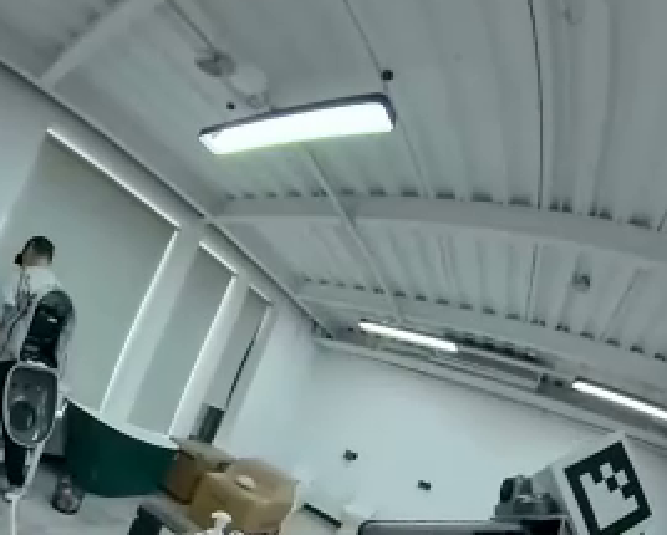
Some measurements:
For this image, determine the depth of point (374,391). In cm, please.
523.3 cm
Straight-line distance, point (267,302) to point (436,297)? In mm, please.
2012 mm
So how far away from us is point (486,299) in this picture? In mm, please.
3712 mm
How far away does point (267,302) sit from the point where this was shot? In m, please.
4.795 m
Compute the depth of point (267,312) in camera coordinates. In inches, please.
191.9 in
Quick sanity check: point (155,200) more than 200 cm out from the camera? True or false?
true
